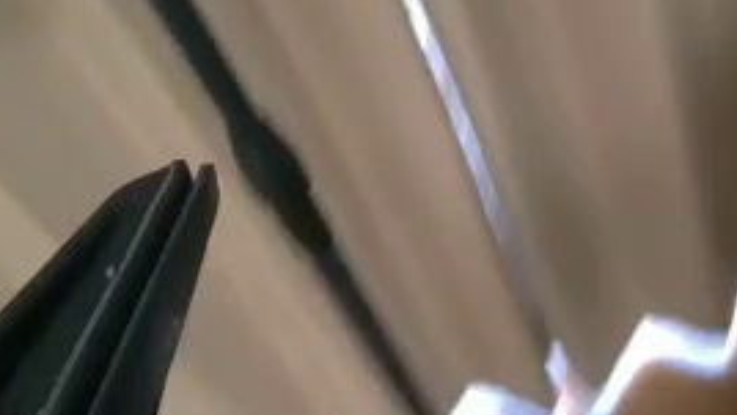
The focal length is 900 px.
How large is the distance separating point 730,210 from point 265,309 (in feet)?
1.600

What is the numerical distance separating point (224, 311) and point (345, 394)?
0.687 feet

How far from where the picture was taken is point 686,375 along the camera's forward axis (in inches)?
43.63

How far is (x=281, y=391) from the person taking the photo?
38.55 inches

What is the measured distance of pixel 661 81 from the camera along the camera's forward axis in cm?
77.0

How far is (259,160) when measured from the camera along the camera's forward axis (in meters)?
0.500

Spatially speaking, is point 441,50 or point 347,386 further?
point 347,386

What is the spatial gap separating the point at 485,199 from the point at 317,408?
0.351 metres

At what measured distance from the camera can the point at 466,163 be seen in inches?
30.55

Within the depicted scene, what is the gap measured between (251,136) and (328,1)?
0.190m

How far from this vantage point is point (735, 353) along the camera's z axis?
1.102 m

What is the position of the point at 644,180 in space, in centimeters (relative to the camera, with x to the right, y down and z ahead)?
(27.0, -2.7, 85.1)

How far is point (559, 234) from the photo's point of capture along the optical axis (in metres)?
0.873

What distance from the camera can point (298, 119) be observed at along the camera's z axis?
730 mm

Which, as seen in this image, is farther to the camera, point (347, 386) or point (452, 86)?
point (347, 386)

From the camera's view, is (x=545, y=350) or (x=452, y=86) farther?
(x=545, y=350)

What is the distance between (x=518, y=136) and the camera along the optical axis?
2.543 ft

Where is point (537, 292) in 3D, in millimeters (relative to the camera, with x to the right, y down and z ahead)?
(178, 89, 924)

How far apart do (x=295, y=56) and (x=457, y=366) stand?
452 mm

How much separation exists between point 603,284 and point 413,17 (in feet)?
1.374

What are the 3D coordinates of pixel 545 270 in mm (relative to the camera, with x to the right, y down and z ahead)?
(183, 65, 904)
